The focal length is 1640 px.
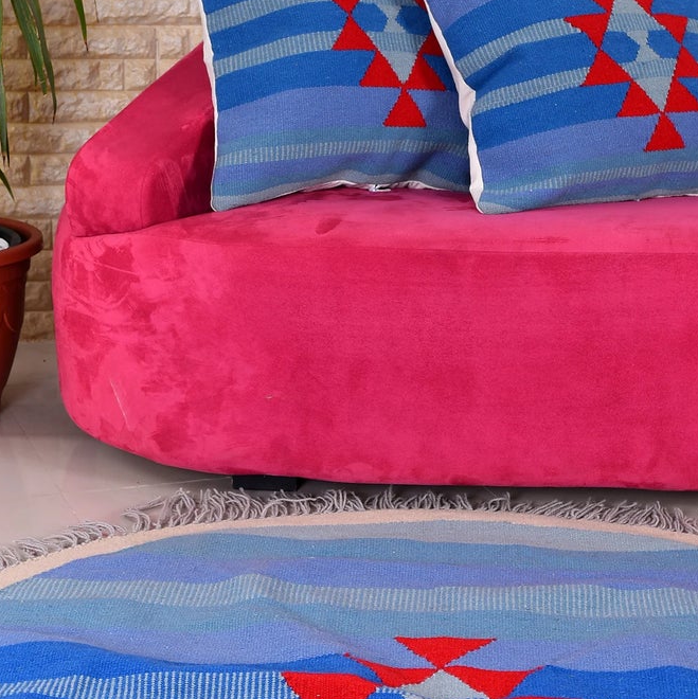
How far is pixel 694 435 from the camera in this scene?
235cm

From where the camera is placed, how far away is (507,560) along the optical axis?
2208 mm

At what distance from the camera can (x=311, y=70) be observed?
8.32 ft

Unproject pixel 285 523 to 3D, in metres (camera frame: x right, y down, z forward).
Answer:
(-0.09, 0.25, 2.36)

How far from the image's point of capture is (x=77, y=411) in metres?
2.55

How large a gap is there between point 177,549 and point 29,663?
391 mm

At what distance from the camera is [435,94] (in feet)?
8.60

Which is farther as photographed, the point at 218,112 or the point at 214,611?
the point at 218,112

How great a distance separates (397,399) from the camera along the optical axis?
237 cm

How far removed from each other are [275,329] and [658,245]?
561 mm

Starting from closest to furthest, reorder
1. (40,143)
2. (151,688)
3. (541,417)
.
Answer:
(151,688) < (541,417) < (40,143)

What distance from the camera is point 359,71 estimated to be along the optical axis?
2567 millimetres

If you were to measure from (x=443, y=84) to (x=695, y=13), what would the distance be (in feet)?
1.44

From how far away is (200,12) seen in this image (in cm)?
281

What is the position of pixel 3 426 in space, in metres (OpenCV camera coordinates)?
(-0.60, 0.13, 2.85)

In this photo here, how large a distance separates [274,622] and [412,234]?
0.65 metres

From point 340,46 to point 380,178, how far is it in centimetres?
21

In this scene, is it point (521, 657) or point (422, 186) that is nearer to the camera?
point (521, 657)

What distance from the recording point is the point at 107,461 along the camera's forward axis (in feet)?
8.75

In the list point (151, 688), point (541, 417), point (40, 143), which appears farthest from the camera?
point (40, 143)

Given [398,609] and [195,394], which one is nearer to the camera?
[398,609]

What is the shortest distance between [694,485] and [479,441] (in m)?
0.32

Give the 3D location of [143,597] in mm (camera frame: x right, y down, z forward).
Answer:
(-262, 317, 2083)
